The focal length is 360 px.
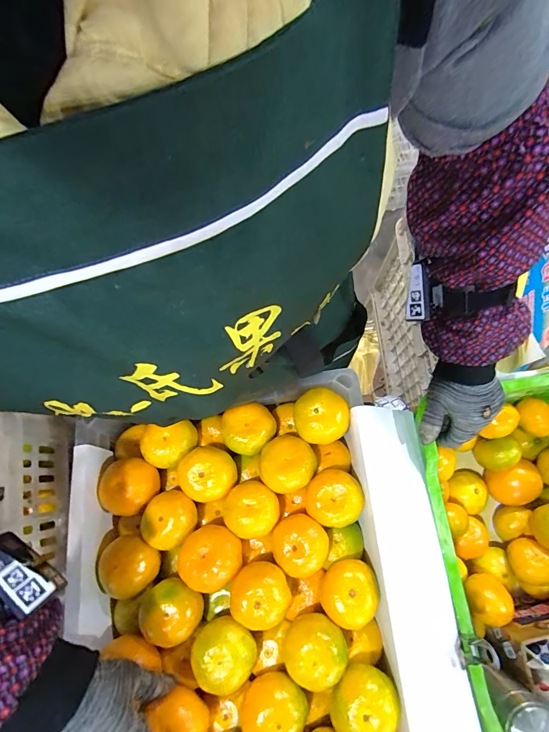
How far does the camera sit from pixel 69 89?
14.2cm

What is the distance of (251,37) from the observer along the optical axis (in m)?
0.131

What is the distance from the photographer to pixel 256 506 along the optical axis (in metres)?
0.407

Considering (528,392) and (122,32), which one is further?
(528,392)

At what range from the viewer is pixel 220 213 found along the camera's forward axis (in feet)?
0.524

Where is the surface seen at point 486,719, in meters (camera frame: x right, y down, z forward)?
(0.236, 0.394, 0.344)

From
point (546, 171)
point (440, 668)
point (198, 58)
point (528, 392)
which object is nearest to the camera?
point (198, 58)

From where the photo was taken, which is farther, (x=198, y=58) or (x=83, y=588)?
(x=83, y=588)

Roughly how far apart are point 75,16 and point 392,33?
123mm

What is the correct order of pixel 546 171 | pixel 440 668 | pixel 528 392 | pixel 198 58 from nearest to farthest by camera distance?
pixel 198 58
pixel 546 171
pixel 440 668
pixel 528 392

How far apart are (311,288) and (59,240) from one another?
140 millimetres

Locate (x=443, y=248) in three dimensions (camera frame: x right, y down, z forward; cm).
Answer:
(15.9, -10.7, 34.0)

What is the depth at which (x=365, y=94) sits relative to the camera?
178 mm

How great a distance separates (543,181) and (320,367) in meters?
0.249

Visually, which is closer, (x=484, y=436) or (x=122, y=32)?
(x=122, y=32)

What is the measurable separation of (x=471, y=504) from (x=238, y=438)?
39.2 cm

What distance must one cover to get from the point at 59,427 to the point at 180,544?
0.250 metres

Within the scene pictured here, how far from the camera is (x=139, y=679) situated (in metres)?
0.314

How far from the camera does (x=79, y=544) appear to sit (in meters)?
0.403

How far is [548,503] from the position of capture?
1.720 ft

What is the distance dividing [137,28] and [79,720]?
42.5 centimetres

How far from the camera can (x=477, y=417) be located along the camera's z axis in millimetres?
416

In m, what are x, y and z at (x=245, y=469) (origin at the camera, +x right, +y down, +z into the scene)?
(-0.037, 0.137, 0.459)
